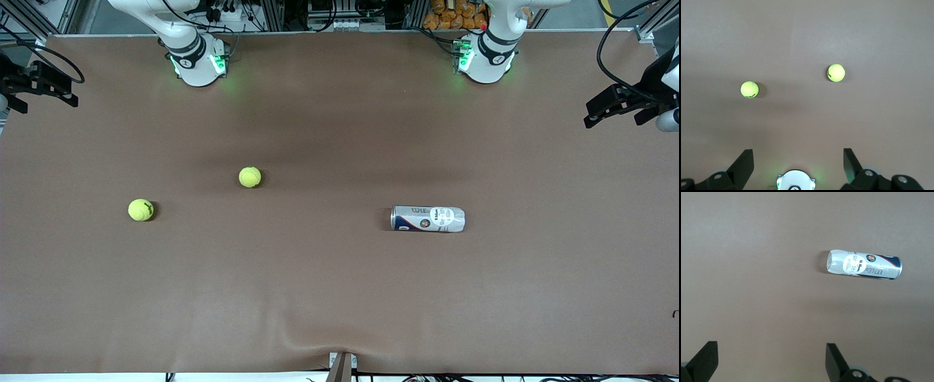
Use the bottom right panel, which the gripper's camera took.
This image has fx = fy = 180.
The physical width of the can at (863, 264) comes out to 6.9 cm.
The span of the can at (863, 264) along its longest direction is 22.3 cm.
